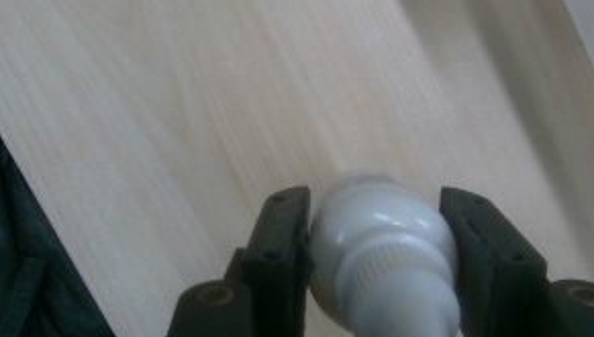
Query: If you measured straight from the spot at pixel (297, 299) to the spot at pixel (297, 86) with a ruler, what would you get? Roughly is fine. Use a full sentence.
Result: The 3D distance between the spot at pixel (297, 299) and the spot at pixel (297, 86) comes to 11cm.
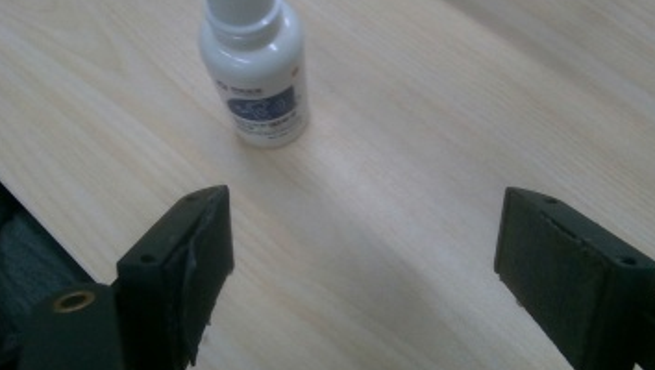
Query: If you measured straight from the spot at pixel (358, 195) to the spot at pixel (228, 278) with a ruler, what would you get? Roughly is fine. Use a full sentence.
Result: The 3D distance between the spot at pixel (358, 195) and the spot at pixel (228, 278) comes to 5cm.
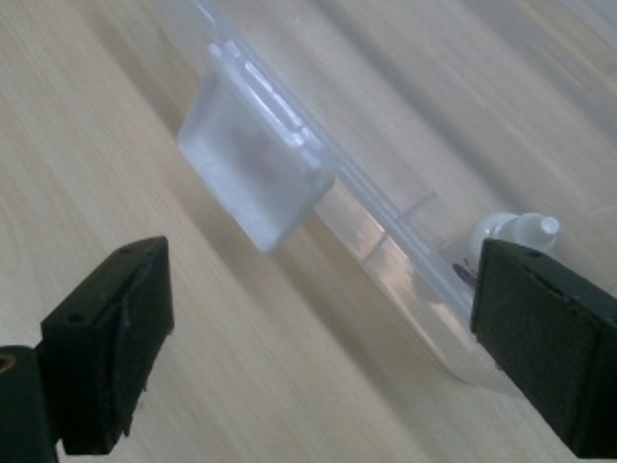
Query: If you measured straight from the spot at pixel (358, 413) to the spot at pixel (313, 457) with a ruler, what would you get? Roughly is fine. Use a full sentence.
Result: The 3D distance between the spot at pixel (358, 413) and the spot at pixel (313, 457) comes to 3cm.
